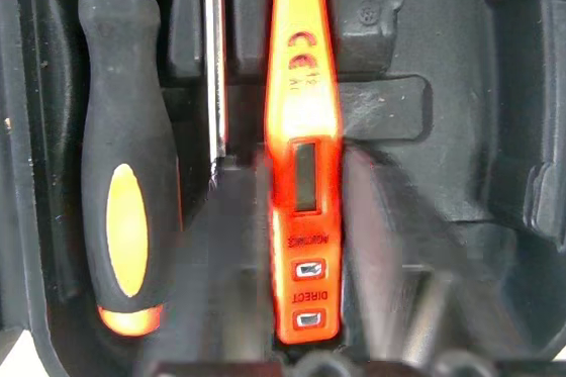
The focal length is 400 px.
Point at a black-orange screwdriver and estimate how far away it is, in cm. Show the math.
Pixel: (126, 195)
Endpoints: (86, 115), (165, 112)
Size in pixels = √((165 - 86)² + (115 - 112)²) = 79 px
Actual size ≈ 1.7 cm
Distance from the camera = focal length · actual size / size in pixels = 400 · 1.7 / 79 = 8.6 cm
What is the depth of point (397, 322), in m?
0.068
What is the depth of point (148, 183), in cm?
9.0
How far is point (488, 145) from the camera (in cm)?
11.8
